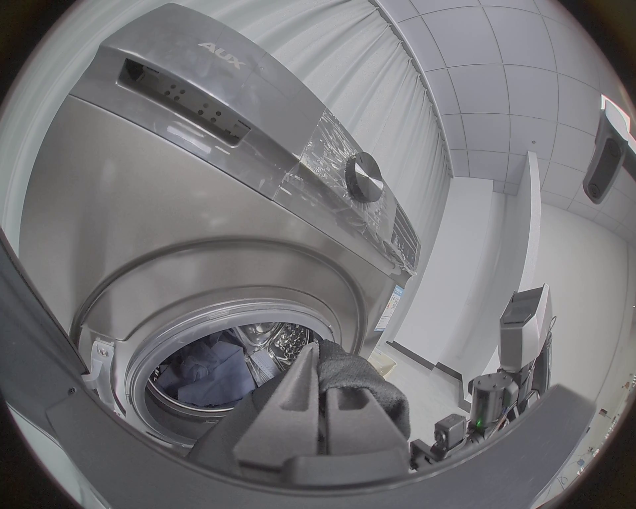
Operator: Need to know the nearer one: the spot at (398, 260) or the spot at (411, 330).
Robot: The spot at (398, 260)
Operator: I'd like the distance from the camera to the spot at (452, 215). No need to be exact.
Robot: 85 in
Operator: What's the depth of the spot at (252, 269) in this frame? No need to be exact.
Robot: 6 in
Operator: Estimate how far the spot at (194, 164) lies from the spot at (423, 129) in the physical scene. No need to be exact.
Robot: 81 in
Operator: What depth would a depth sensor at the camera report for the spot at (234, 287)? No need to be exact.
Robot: 6 in
